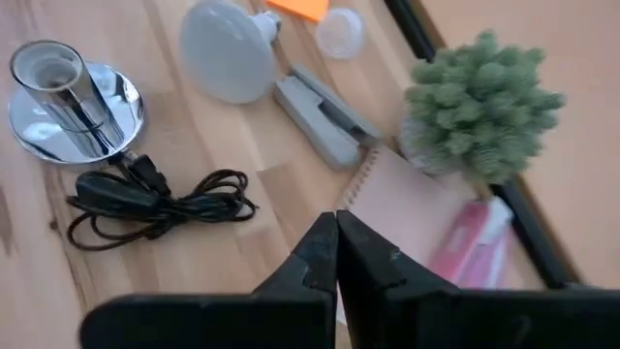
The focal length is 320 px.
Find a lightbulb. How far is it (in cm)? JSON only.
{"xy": [227, 38], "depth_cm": 27.2}
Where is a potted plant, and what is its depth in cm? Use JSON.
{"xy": [479, 119], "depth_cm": 27.0}
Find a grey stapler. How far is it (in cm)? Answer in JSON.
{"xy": [330, 122], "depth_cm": 32.8}
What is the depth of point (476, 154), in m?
0.27
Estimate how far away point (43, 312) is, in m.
0.23
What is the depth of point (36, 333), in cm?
22.5
